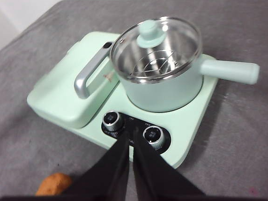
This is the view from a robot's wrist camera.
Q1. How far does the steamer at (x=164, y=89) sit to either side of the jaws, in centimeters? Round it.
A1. 5 centimeters to the right.

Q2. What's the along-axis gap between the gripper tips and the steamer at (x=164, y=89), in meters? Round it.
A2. 0.20 meters.

